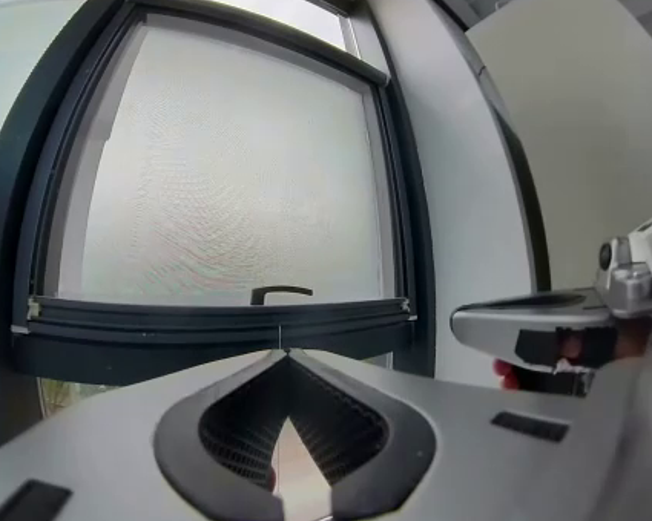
1. how far away is the handle at [261, 294] from the camera in this shot
In m, please. Leave out the unit.
0.439
2. Tell me how far it is between the handle at [261, 294] and the point at [378, 229]. In m, please. Leave out the unit.
0.381
3. Can you tell how far the point at [200, 81] is from the camera, in m? Leave out the unit.
0.399
4. Taking depth into account, what's the distance between the point at [279, 238] and the point at [404, 83], in m? Leave out the unit.
0.722
